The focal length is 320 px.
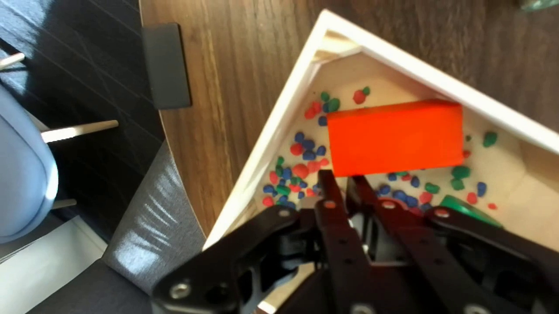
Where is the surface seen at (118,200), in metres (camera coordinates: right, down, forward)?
(-0.783, 0.203, 1.539)

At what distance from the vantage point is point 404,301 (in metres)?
0.082

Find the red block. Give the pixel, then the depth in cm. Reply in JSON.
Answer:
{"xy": [395, 139], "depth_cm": 15.0}

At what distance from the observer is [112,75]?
54.11 inches

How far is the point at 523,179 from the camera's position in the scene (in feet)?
0.563

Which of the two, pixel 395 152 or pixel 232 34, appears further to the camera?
pixel 232 34

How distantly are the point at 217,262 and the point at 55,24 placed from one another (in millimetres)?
1692

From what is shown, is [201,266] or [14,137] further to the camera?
[14,137]

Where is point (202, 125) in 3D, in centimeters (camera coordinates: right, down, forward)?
(-5.1, -2.1, 20.7)

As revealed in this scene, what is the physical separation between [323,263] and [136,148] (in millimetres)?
1508

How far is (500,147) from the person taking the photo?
170 mm

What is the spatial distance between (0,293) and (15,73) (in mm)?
970

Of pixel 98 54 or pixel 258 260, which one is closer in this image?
pixel 258 260

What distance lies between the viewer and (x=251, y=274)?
0.102 meters

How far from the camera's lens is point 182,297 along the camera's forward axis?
8.1 centimetres

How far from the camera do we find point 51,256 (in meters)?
1.485

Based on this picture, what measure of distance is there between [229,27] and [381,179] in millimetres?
126

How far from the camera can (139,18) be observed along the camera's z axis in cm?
127.6
